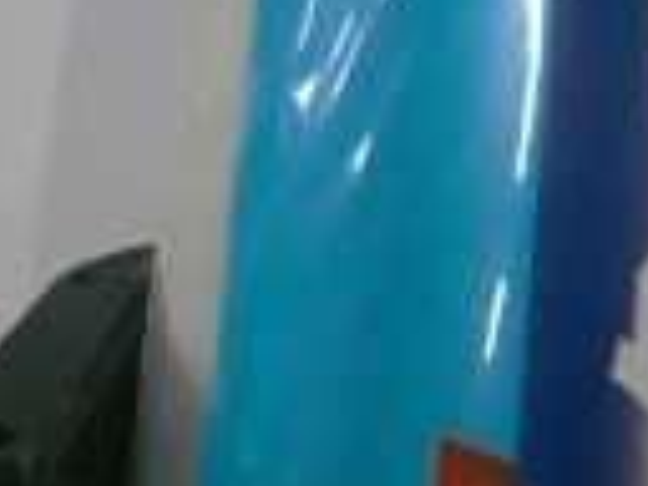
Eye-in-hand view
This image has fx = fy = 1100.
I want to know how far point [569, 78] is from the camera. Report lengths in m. The camera is 0.049m from point [569, 78].
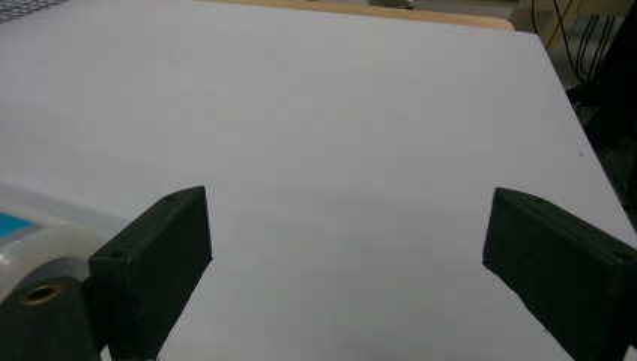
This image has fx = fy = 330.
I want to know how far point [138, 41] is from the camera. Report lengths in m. The camera is 0.350m from point [138, 41].
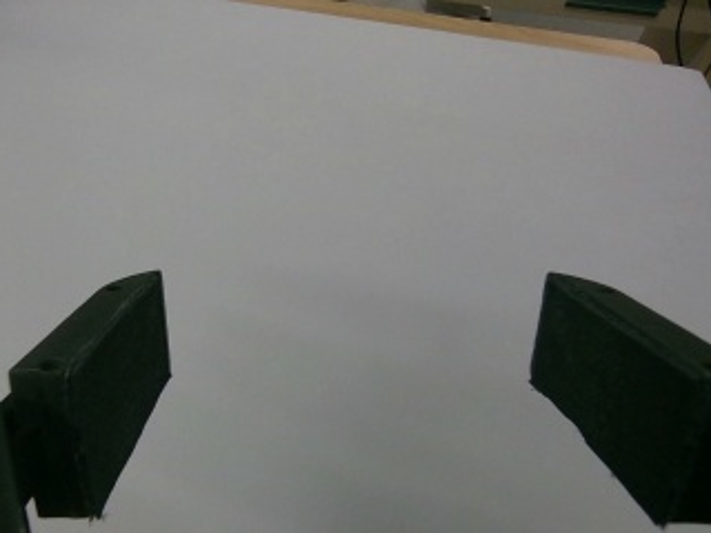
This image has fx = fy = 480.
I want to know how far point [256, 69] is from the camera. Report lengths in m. The camera is 0.331m from point [256, 69].
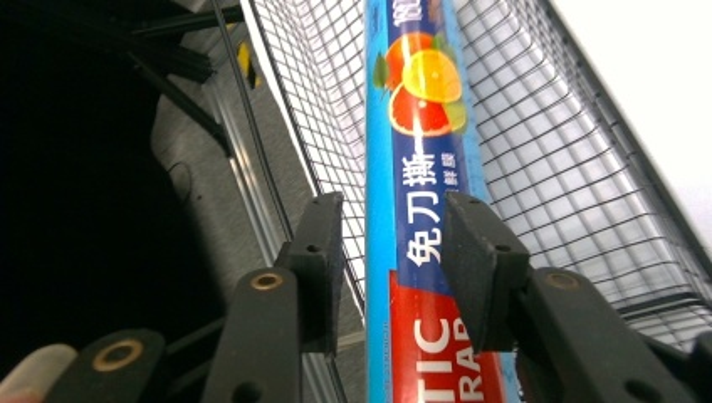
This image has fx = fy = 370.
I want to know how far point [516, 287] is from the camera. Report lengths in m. The camera is 0.073m from point [516, 287].
